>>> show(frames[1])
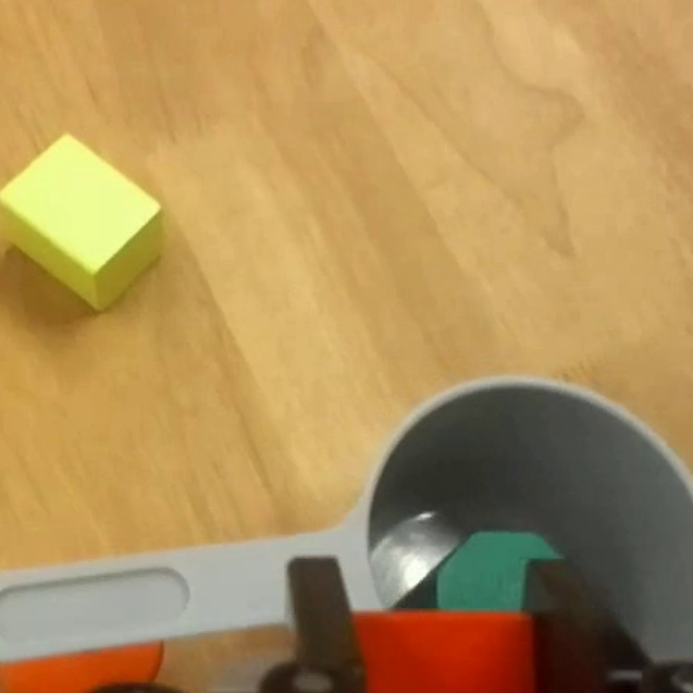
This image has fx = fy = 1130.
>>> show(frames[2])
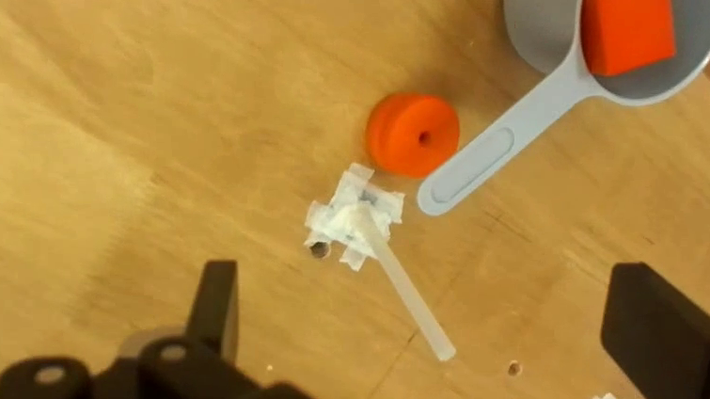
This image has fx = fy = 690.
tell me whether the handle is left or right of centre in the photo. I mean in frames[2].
right
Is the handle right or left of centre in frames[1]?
left
